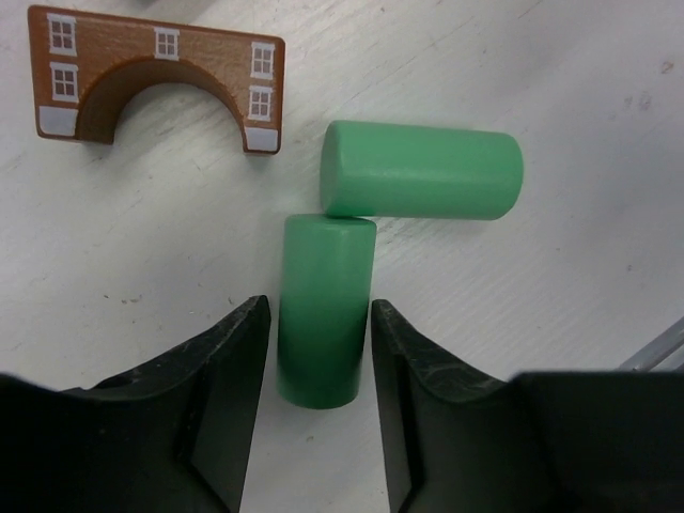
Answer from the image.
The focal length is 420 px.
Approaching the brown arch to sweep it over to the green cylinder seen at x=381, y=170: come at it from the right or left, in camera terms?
left

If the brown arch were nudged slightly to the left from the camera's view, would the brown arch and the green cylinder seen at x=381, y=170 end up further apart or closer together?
further apart

